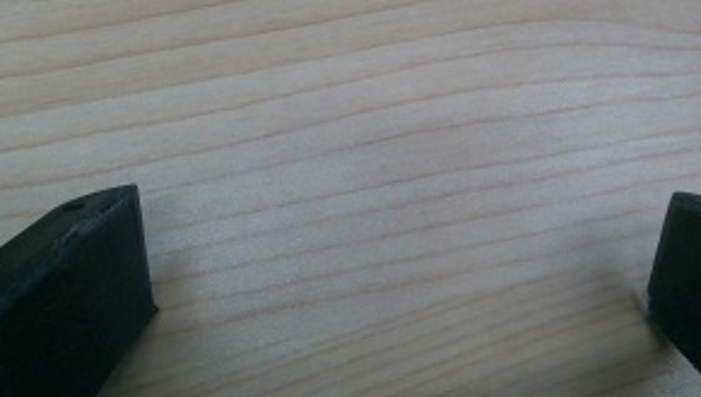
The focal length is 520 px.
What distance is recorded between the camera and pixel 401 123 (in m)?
0.113

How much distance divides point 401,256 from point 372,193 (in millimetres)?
14

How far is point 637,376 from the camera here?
0.092 m

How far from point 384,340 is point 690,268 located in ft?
0.163

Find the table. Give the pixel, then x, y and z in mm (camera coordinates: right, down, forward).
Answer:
[381,58], at (7, -32, 120)

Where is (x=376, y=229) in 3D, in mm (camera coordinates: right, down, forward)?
(5, 6, 103)

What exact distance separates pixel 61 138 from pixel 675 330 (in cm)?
12.2

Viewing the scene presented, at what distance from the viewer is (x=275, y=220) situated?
4.07 inches

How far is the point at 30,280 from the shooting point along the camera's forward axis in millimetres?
60

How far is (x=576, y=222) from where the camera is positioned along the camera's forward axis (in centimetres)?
10.4

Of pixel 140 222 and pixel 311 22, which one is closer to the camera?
pixel 140 222

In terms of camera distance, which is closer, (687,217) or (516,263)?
(687,217)

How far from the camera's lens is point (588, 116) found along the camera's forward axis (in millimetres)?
114

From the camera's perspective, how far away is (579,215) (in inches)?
4.11

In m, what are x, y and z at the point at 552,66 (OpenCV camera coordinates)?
(0.047, -0.031, 0.120)

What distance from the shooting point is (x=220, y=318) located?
0.312 ft

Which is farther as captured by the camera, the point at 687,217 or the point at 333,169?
the point at 333,169
